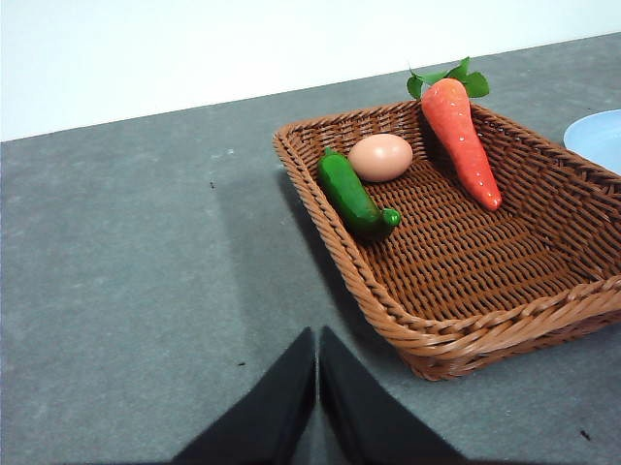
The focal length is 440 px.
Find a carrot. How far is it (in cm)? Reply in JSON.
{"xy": [465, 140], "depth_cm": 37.7}
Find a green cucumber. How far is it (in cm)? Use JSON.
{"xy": [351, 197], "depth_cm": 34.8}
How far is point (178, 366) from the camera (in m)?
0.272
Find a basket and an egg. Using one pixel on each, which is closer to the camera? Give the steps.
Basket: at (388, 310), depth: about 20.6 cm
Egg: at (378, 158), depth: about 39.1 cm
Compare the depths: 20.6 < 39.1
Closer to the camera: basket
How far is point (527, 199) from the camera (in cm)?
34.1
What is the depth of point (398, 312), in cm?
20.3
